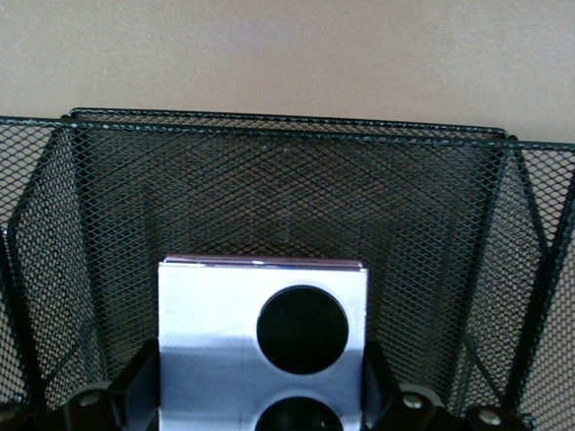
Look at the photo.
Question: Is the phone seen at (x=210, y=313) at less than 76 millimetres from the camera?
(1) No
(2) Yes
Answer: 1

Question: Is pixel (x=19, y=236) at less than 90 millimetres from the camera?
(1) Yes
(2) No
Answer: 2

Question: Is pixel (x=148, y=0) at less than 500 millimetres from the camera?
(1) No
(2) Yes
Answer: 2

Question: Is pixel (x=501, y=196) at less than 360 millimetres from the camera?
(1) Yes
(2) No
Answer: 1

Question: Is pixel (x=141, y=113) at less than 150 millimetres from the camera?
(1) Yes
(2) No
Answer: 2

